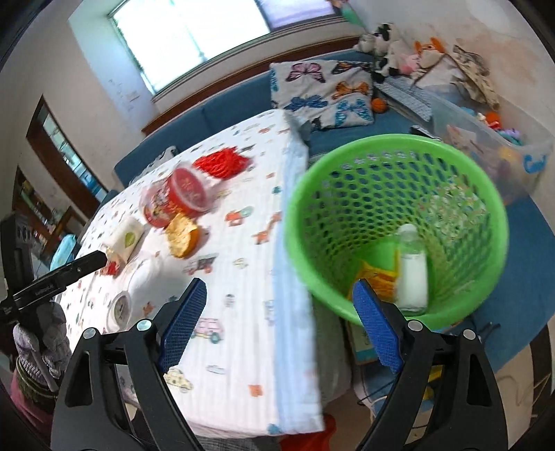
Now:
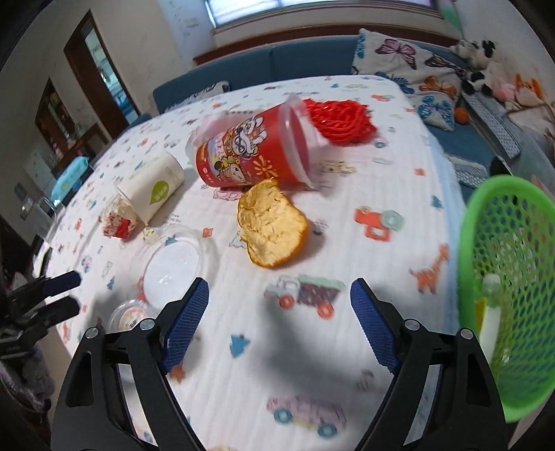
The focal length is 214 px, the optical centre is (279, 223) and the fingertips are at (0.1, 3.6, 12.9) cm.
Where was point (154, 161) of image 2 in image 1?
[122, 224]
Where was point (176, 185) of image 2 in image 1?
[139, 233]
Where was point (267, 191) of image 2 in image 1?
[181, 220]
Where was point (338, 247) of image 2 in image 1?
[215, 237]
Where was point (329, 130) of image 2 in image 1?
[214, 173]
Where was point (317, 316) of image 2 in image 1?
[204, 273]
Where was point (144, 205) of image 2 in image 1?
[121, 249]
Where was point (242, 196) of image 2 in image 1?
[168, 226]
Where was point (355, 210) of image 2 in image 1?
[226, 214]
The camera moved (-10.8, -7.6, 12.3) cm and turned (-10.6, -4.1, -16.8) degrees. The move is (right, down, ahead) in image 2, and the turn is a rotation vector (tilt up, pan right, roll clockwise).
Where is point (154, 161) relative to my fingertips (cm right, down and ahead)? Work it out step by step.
In image 1: (122, 224)
Lens distortion: too large to triangulate
Estimated depth ≈ 23.1 cm
Right of the camera ≈ -15.9 cm
Down from the camera ≈ -7.9 cm
From the fingertips = (right, down, depth) − fingertips = (-15.9, -7.9, 23.1) − (0.1, 3.6, 12.9) = (-16.0, -11.5, 10.2) cm
Would the fingertips close on that exact spot? no
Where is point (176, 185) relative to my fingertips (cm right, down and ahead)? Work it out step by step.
In image 1: (139, 233)
Lens distortion: too large to triangulate
Estimated depth ≈ 25.5 cm
Right of the camera ≈ -13.5 cm
Down from the camera ≈ -5.1 cm
From the fingertips = (right, down, depth) − fingertips = (-13.5, -5.1, 25.5) − (0.1, 3.6, 12.9) = (-13.6, -8.7, 12.6) cm
Would the fingertips close on that exact spot? no
